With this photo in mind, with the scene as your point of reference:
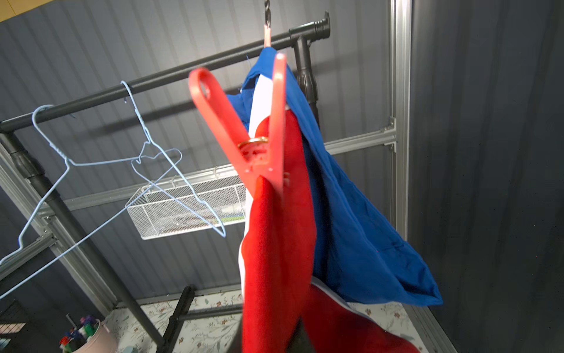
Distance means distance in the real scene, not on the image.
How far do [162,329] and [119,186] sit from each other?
0.491 meters

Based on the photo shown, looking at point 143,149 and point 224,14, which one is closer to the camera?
point 224,14

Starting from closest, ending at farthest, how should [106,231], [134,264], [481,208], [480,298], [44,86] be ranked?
[481,208]
[480,298]
[44,86]
[106,231]
[134,264]

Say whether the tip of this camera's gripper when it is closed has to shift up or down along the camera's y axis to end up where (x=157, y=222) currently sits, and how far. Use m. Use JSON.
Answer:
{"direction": "down", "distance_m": 0.080}

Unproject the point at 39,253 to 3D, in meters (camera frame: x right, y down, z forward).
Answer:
(-0.809, 0.259, 0.682)

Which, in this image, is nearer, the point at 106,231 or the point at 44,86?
the point at 44,86

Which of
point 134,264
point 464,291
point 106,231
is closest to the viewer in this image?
point 464,291

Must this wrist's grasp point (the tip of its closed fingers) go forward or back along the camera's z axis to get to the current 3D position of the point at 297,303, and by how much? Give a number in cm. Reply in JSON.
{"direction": "back", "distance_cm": 2.0}

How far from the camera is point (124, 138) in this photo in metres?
0.594

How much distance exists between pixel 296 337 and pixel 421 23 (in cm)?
58.0

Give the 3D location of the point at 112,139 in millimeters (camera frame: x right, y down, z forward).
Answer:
(-483, -95, 596)

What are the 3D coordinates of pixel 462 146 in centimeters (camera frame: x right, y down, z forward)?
(35.3, -4.7, 36.8)

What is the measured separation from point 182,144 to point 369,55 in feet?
1.843

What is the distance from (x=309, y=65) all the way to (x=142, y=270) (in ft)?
3.066

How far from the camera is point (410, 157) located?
543mm

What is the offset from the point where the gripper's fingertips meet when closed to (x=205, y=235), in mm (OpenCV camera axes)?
(-251, 162, 637)

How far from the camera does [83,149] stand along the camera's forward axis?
2.003 feet

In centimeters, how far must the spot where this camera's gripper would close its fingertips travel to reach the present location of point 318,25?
33.2

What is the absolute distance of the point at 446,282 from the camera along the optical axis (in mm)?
488

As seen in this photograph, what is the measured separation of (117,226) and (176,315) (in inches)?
14.53

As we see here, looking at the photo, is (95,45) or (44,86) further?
(44,86)

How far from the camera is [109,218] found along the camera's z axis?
28.12 inches

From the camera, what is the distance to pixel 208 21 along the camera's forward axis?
47.8cm

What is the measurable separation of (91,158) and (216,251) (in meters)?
0.500

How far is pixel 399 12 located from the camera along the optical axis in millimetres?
446

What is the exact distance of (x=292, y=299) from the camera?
0.074 metres

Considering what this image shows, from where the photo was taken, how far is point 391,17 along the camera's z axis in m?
0.466
